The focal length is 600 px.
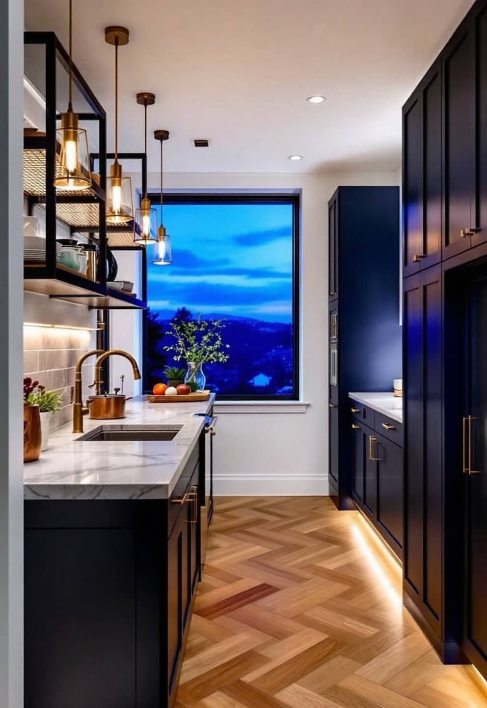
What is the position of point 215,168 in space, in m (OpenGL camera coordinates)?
(-0.23, 1.54, -5.04)

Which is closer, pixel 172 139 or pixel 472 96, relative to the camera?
pixel 472 96

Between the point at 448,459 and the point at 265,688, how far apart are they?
1110mm

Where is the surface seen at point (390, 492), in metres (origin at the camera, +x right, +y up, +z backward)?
(0.84, -0.80, -3.47)

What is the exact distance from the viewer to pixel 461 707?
2.12 m

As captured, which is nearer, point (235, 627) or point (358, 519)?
point (235, 627)

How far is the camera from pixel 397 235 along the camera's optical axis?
15.1 ft

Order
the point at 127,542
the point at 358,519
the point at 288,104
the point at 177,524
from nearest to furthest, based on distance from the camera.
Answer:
the point at 127,542, the point at 177,524, the point at 288,104, the point at 358,519

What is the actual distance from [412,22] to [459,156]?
2.88 ft

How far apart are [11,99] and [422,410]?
7.09ft

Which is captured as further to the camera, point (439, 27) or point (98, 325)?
point (98, 325)

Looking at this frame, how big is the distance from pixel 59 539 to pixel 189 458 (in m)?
0.78

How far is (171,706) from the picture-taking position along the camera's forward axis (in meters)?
1.89

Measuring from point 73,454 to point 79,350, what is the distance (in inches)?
56.6

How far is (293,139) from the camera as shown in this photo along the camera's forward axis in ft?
14.0

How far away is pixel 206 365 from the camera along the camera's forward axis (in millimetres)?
5488

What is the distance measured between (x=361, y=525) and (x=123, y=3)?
3.53 meters

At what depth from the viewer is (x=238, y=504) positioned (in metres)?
4.96

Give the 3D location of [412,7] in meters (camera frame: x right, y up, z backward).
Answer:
(0.71, 1.46, -2.56)

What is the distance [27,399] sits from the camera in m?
2.14

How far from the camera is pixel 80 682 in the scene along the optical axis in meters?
1.67

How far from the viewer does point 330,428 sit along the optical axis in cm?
513

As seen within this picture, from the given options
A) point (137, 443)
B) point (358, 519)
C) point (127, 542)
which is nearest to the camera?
point (127, 542)
